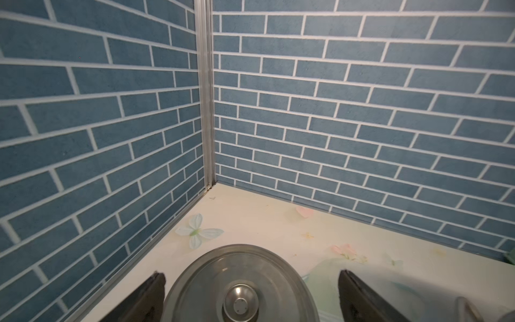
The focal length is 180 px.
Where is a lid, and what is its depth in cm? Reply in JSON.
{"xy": [240, 284], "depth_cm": 35.0}
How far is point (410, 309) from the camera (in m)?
0.342
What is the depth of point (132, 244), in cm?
42.0
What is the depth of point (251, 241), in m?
0.447
